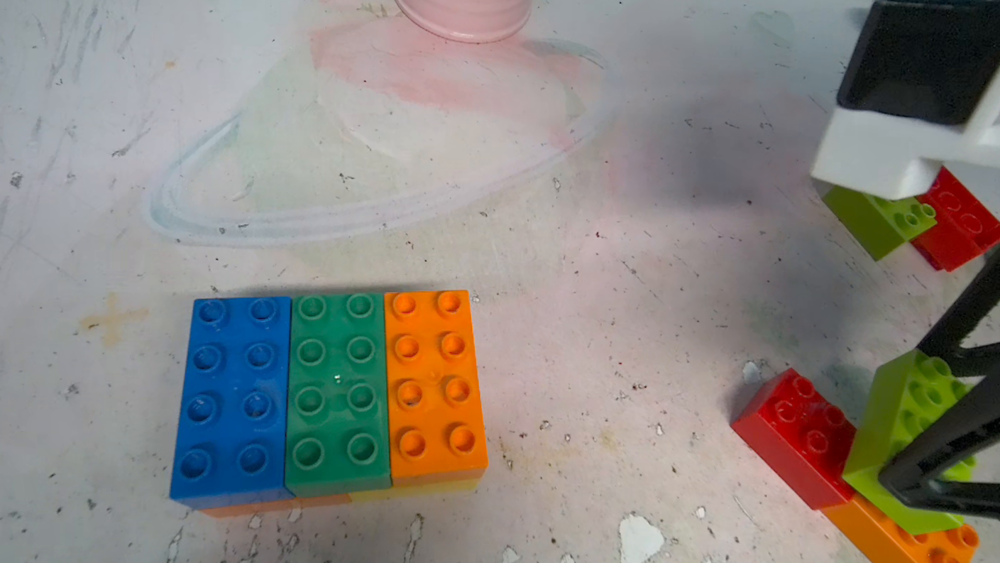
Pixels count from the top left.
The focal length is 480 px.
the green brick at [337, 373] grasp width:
3cm
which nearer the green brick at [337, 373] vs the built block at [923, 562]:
The green brick
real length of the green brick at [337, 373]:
6cm
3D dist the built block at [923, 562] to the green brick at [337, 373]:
24cm
